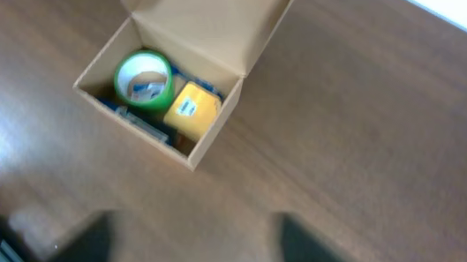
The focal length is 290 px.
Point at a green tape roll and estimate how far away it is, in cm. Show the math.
Pixel: (145, 64)
Edges: (144, 50), (144, 109)
Span in pixels = 109 − 50 = 59 px
True span ≈ 9.5 cm
Depth = focal length × true span ÷ span in pixels = 290 × 9.5 ÷ 59 = 46.7 cm
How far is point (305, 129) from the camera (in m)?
0.46
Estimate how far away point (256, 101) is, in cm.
47.8
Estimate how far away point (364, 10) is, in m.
0.52
